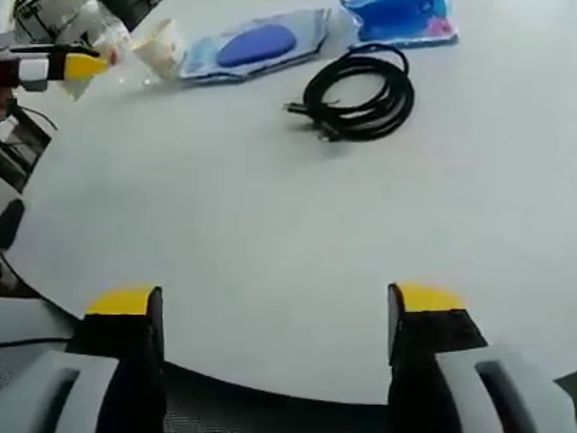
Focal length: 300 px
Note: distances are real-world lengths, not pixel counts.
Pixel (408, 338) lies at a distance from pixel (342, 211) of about 0.13 meters.
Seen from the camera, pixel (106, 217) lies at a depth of 0.29 meters.
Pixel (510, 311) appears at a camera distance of 0.14 meters.
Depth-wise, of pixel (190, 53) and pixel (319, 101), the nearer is pixel (319, 101).
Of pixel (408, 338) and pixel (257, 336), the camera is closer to pixel (408, 338).
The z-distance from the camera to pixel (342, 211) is 0.21 meters.
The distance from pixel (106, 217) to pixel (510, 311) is 0.37 meters.
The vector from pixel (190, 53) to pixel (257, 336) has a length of 0.37 meters.
